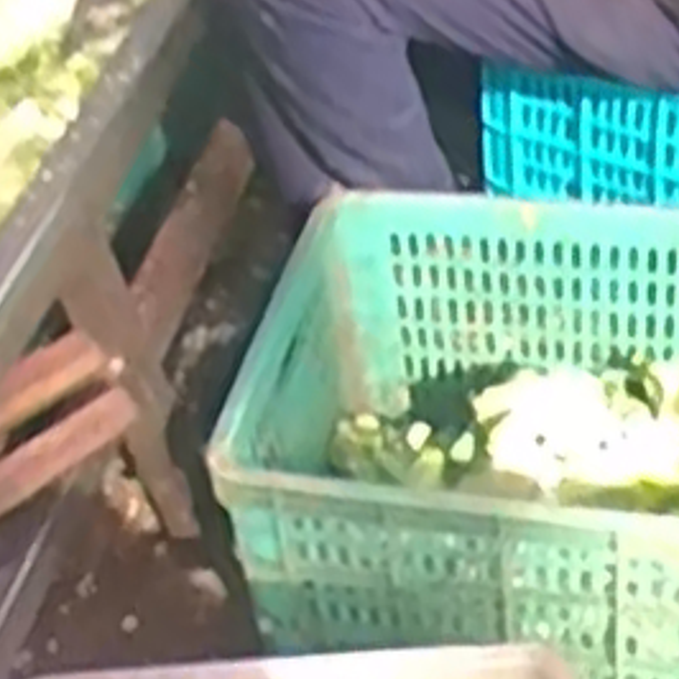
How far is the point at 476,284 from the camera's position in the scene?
4.360 ft

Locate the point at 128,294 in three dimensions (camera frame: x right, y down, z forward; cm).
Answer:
(-18.0, -3.8, 125.3)

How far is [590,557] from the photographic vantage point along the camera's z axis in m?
1.004

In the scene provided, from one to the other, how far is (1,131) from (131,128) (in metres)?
0.105

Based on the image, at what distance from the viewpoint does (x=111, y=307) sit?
122.7 cm

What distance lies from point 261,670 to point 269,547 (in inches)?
8.12

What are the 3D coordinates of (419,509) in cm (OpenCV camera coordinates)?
(5.5, 11.7, 100.1)

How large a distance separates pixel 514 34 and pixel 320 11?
0.173 metres

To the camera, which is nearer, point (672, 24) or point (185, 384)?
point (672, 24)

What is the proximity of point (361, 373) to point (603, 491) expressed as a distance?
0.306 meters

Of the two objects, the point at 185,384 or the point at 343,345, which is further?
the point at 185,384

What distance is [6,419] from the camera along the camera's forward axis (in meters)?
0.996

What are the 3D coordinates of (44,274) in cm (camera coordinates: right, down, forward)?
(-20.3, -4.5, 101.1)

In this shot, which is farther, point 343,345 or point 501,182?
point 501,182

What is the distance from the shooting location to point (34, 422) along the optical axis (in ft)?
3.351

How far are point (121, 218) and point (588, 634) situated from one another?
2.814 ft

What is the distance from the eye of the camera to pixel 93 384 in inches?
41.22

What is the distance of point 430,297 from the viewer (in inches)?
52.80

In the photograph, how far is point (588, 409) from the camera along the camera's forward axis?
124.3cm

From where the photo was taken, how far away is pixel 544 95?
149.3 centimetres

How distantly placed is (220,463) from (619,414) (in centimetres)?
39.5
